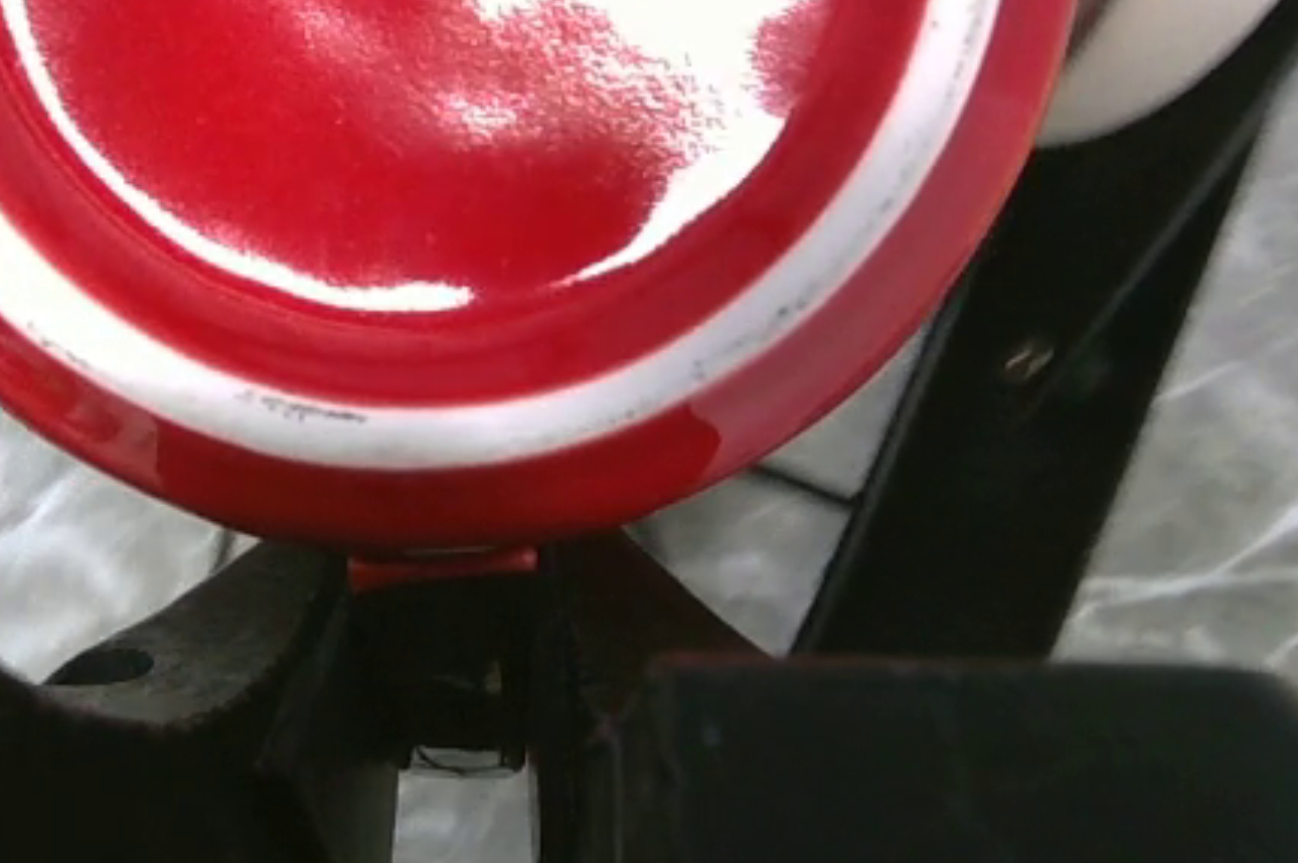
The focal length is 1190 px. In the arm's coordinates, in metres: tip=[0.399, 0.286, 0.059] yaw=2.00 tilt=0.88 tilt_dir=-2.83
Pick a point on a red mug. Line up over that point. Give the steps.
Red mug: at (415, 55)
Going straight down, the gripper lands at: (442, 418)
Error right in the image ≈ -0.010 m
Error up in the image ≈ 0.036 m
Image right, in the arm's axes = (cos(yaw), sin(yaw)) = (cos(2.00), sin(2.00)) = (-0.416, 0.909)
Image up, in the arm's axes = (-sin(yaw), cos(yaw)) = (-0.909, -0.416)
Move = error right · image right + error up · image up = -0.010 · (-0.416, 0.909) + 0.036 · (-0.909, -0.416) = (-0.029, -0.024) m
Goal = tip + move = (0.399, 0.286) + (-0.029, -0.024) = (0.370, 0.262) m
Distance to move = √((-0.029)² + (-0.024)²) = 0.038 m
Already lined up (within 0.02 m)? 0.038 ≥ 0.02, so no
